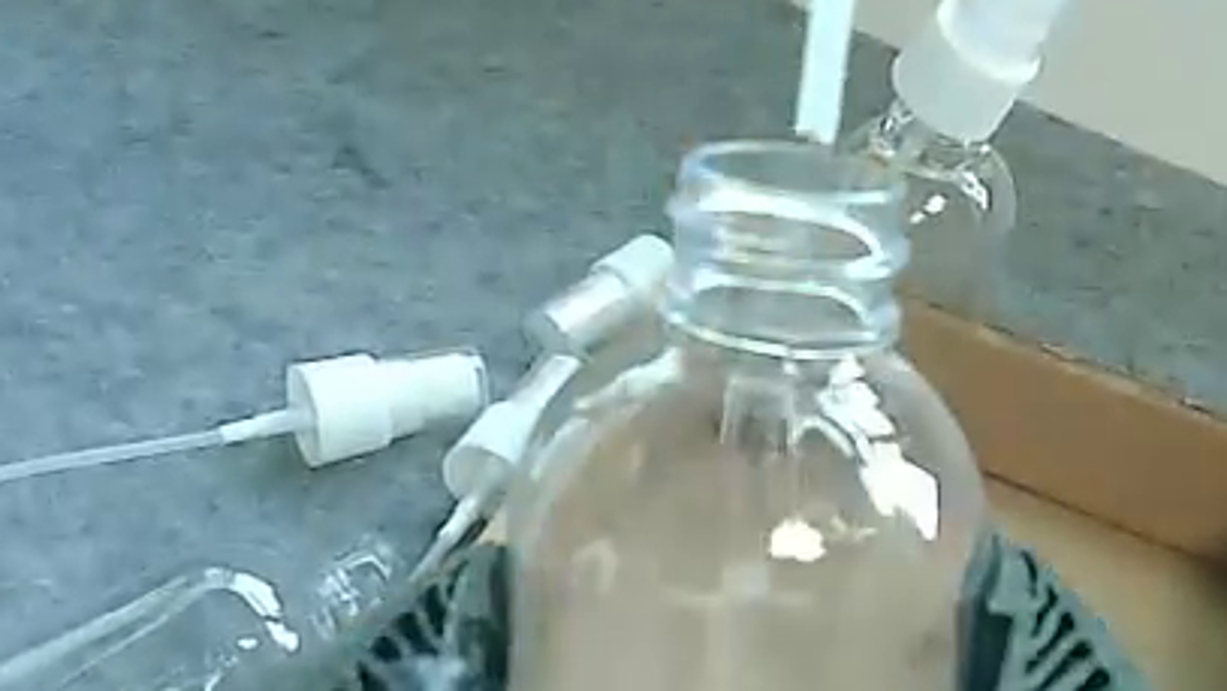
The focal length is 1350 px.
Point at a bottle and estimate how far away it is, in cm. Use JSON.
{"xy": [746, 526], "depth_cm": 10.2}
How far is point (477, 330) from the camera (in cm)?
34.5
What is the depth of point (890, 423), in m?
0.10
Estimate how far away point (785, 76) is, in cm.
47.2
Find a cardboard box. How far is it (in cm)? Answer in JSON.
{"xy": [1201, 526], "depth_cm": 31.8}
